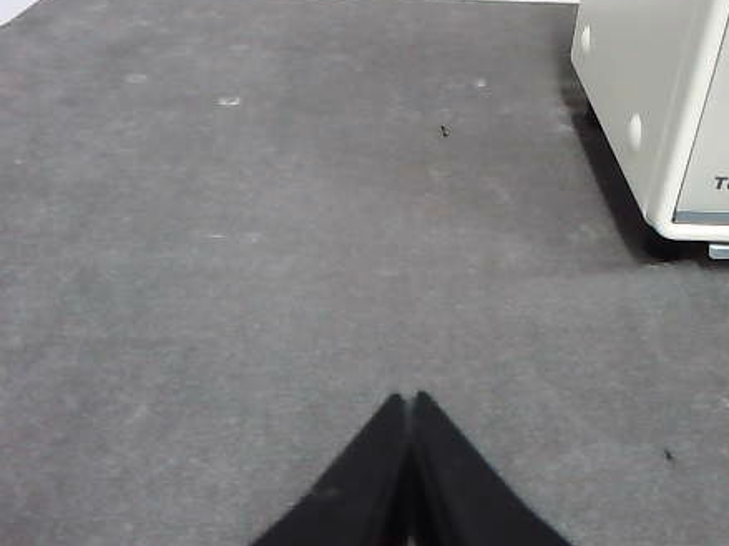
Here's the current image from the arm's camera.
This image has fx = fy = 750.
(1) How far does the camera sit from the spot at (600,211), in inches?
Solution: 15.5 inches.
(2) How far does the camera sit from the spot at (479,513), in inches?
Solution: 3.3 inches.
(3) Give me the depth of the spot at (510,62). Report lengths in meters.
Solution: 0.566 meters.
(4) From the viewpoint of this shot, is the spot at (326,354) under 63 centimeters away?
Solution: Yes.
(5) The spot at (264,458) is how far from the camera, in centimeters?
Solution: 26.6 centimeters.
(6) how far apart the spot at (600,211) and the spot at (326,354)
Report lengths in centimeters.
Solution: 17.8 centimeters.
